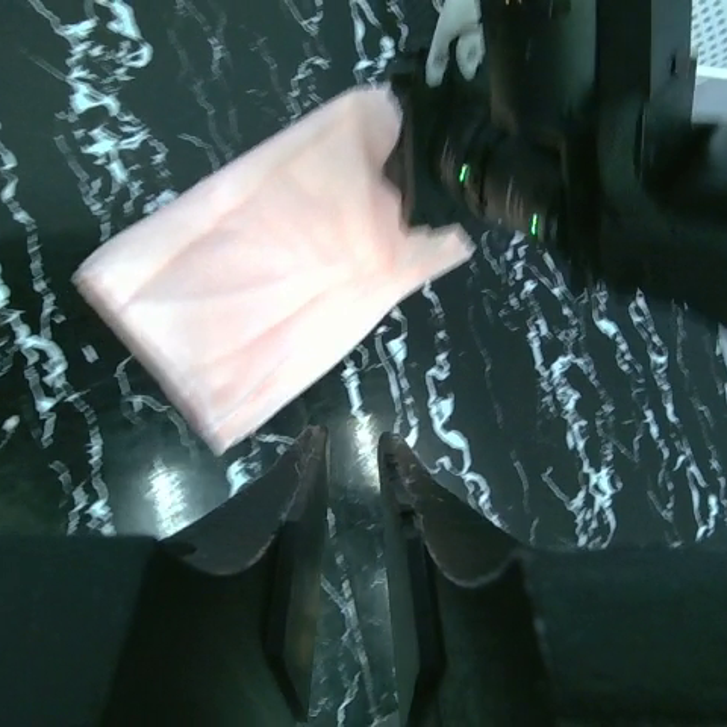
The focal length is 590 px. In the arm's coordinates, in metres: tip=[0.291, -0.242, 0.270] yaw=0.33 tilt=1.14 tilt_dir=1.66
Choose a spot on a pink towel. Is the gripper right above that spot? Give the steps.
Pink towel: at (246, 287)
Spot straight below the gripper: (169, 476)
Error right in the image ≈ 0.034 m
Error up in the image ≈ 0.123 m
Image right, in the arm's axes = (cos(yaw), sin(yaw)) = (cos(0.33), sin(0.33)) = (0.946, 0.324)
Image up, in the arm's axes = (-sin(yaw), cos(yaw)) = (-0.324, 0.946)
Move = error right × image right + error up × image up = 0.034 × (0.946, 0.324) + 0.123 × (-0.324, 0.946) = (-0.008, 0.127) m
New position = tip + move = (0.291, -0.242) + (-0.008, 0.127) = (0.283, -0.115) m
Distance to move = √((-0.008)² + 0.127²) = 0.127 m
Lined up (within 0.02 m)? 0.127 ≥ 0.02, so no
